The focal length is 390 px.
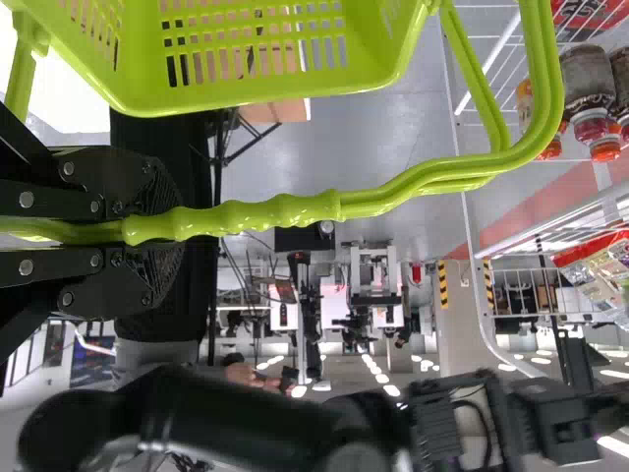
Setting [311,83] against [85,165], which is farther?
[311,83]

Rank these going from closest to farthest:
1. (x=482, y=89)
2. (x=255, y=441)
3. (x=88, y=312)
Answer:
(x=88, y=312), (x=482, y=89), (x=255, y=441)

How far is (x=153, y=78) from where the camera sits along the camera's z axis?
1.164 feet

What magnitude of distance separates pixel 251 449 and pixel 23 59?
32.9 centimetres

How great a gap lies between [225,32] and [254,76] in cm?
5.1

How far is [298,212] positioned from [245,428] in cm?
25.2

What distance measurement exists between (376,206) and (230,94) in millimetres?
231

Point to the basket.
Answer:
[378, 40]

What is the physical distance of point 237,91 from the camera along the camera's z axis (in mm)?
355

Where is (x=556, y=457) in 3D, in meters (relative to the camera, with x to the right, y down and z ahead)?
(0.203, 0.188, 0.319)

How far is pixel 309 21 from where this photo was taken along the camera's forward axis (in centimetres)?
35.7

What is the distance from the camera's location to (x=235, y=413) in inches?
13.49

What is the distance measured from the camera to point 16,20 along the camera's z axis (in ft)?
0.73

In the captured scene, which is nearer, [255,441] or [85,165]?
[85,165]

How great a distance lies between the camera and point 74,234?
6.18 inches

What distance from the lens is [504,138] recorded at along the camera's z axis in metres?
0.21

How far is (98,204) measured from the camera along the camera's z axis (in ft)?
0.51

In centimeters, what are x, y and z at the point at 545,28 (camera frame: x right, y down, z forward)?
(11.9, -10.5, 19.6)
